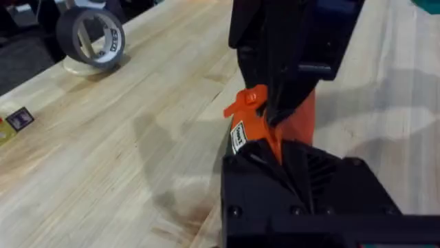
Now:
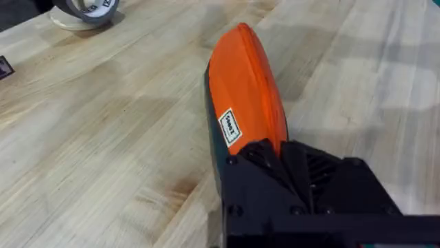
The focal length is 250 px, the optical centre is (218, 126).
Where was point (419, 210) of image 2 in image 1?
hidden
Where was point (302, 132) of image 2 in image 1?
hidden
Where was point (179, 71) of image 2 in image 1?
[184, 103]
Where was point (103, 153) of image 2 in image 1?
[119, 188]
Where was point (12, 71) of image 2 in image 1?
[33, 119]
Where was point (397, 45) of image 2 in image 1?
[392, 54]
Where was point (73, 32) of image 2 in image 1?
[85, 77]
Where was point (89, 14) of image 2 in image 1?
[98, 59]
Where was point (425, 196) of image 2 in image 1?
[438, 204]
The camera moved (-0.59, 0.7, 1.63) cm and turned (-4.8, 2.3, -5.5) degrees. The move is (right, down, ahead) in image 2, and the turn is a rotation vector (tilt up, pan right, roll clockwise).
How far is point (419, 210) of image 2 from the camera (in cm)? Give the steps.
In image 1: hidden, so can't triangulate
Depth by eye ≈ 27.5 cm
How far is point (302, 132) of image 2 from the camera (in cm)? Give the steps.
In image 1: hidden, so can't triangulate
Depth by eye ≈ 32.7 cm
